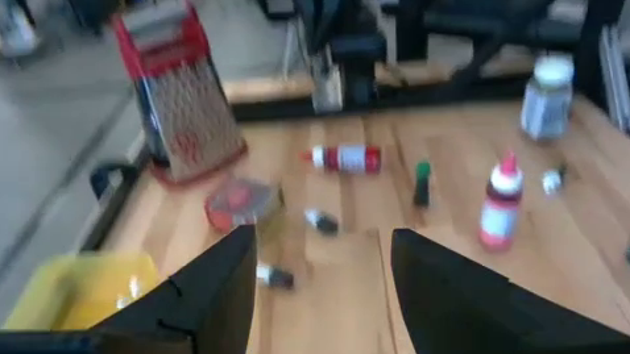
<question>Straight-line distance, point (222, 292) to point (116, 138) (mm)? Return JSON.</question>
<answer>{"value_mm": 2632}</answer>
<question>Estimate depth: point (284, 167). Give it in mm. Return JSON.</question>
<answer>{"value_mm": 648}</answer>
<question>Find the distance between point (222, 292) and the camera. Give it in mm. Return JSON.</question>
<answer>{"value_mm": 71}</answer>
<question>Guess how far point (49, 296) is from the lens. Give it in mm. Return JSON.</question>
<answer>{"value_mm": 436}</answer>
